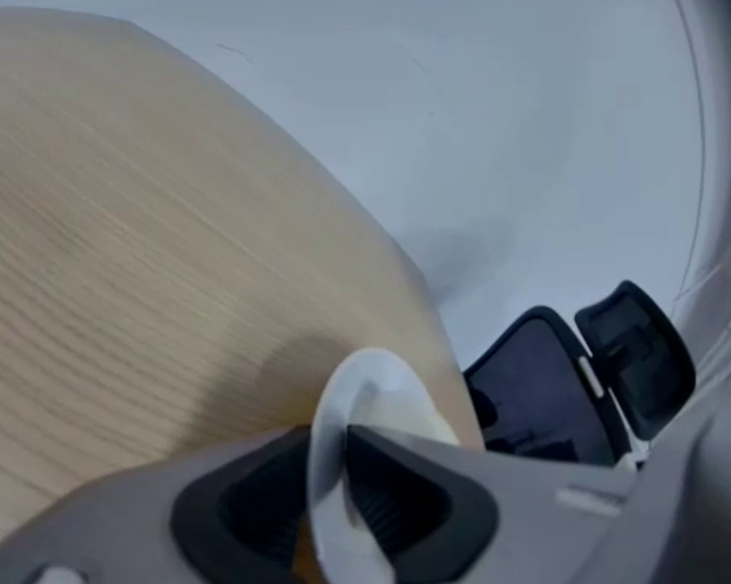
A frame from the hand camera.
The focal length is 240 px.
With the surface at (324, 307) as zero, what's the depth of the surface at (483, 266) in inches? Leave out the unit.
18.1

With the surface at (188, 285) as zero, what's the depth of the surface at (185, 206) in inches? Leave out the unit.
0.8

With the surface at (118, 131) as zero, what's the depth of the surface at (255, 107) in inches? Leave out the unit.
9.9

Can you tell how far the surface at (383, 101) is from the camera in inches? Leave out the unit.
14.9

Estimate, in the real 3D scene, the distance from the surface at (185, 206) to the surface at (483, 266). (Unit: inches) Leave out the unit.
26.1

Say how far the surface at (188, 285) is from the surface at (324, 307). (Unit: inches) Leave out the unit.
3.8

